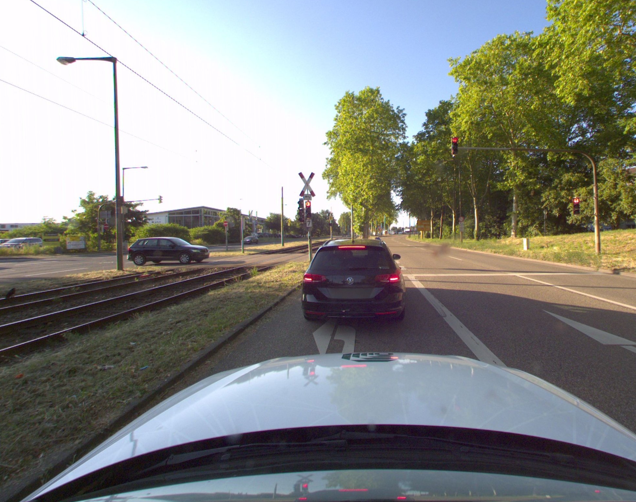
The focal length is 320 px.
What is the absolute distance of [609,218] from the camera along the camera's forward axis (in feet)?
77.6

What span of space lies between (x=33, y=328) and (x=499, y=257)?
67.2 feet

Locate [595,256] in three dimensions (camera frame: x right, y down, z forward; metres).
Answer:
(11.68, 0.25, 11.72)

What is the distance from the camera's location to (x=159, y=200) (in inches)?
1456

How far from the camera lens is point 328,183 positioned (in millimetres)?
61648

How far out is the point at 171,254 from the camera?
20296 millimetres

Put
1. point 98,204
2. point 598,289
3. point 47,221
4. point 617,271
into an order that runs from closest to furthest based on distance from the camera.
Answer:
point 598,289, point 617,271, point 98,204, point 47,221

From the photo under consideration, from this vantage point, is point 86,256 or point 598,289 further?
point 86,256

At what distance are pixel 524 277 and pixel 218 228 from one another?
212ft

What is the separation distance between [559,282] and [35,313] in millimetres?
13469

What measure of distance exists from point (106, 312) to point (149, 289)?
2145 mm

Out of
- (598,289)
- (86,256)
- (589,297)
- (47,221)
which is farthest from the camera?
(47,221)

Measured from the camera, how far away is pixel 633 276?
9.32m

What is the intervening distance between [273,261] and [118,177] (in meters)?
8.30

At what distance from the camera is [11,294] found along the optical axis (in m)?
10.1

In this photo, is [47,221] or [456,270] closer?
[456,270]

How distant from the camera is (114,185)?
52.7 feet

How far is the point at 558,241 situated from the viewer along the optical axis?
1941 cm

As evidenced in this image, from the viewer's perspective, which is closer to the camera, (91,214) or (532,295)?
(532,295)

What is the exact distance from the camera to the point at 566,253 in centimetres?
1361

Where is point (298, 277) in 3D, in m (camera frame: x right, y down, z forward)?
(-0.55, 0.84, 10.70)

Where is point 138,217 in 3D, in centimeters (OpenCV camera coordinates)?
(-2160, -423, 4254)

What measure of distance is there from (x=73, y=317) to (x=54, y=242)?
36097 millimetres
